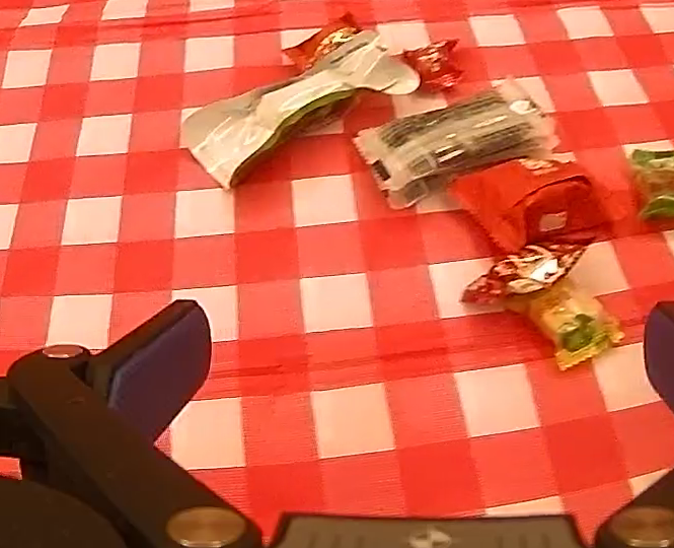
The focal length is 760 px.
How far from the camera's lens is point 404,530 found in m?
0.066

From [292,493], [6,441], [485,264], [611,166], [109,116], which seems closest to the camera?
[6,441]

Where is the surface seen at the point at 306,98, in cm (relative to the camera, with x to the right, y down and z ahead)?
(-1.5, -8.2, 35.0)

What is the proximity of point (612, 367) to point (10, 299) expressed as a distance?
256 mm

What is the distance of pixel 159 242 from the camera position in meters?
0.335

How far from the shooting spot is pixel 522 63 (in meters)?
0.391

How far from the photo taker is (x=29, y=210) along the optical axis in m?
0.347

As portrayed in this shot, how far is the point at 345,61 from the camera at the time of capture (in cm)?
36.5

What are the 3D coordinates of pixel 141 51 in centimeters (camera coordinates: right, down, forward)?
(-11.3, -12.2, 40.7)

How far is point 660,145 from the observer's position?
35.2 centimetres

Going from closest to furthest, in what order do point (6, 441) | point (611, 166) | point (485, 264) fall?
point (6, 441) → point (485, 264) → point (611, 166)

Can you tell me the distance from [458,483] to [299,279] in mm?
109

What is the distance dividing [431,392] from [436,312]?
1.46 inches

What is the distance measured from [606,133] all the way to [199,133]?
0.202 metres

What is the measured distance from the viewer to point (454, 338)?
29.8 centimetres

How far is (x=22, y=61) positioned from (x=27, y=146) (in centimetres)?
6.9

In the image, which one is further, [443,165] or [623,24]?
[623,24]

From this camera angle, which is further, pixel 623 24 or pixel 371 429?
pixel 623 24

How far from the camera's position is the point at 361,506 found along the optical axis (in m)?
0.262

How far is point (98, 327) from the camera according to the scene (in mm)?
309

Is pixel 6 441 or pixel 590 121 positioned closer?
pixel 6 441

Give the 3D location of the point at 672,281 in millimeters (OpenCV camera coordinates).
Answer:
(144, 7, 306)

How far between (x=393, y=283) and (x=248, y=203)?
7.9 cm
